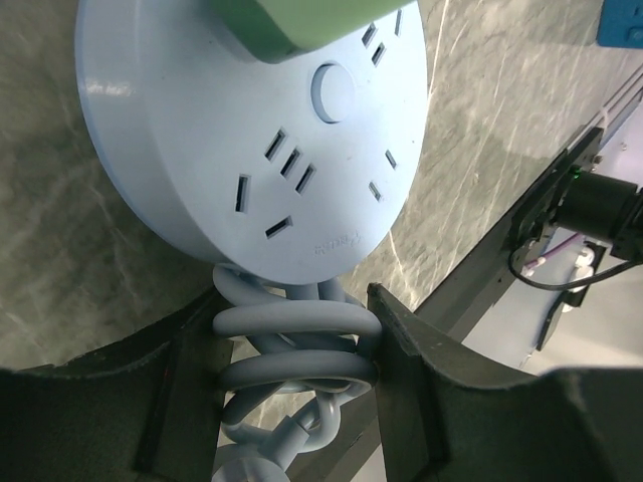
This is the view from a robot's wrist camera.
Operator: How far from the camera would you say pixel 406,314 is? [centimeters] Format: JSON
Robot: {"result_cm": 10.8}
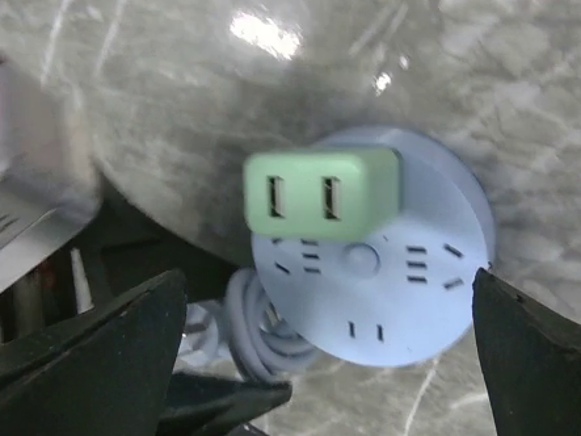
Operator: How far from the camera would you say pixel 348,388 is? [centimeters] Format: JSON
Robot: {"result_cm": 28.8}
